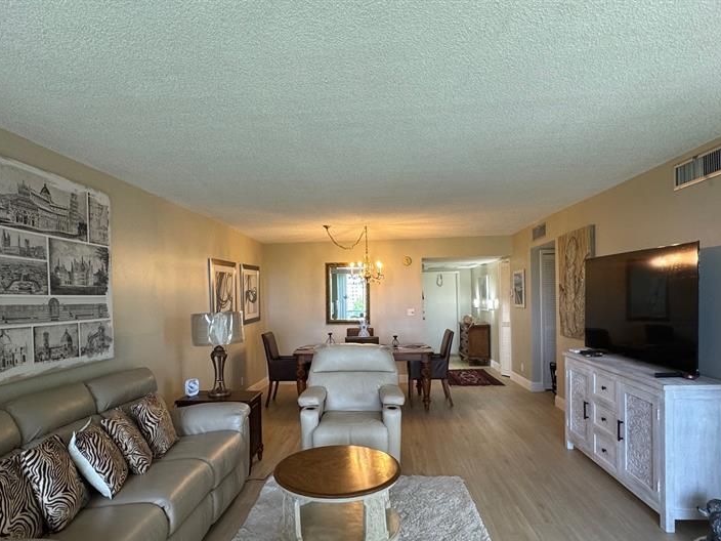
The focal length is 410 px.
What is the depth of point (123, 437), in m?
2.365
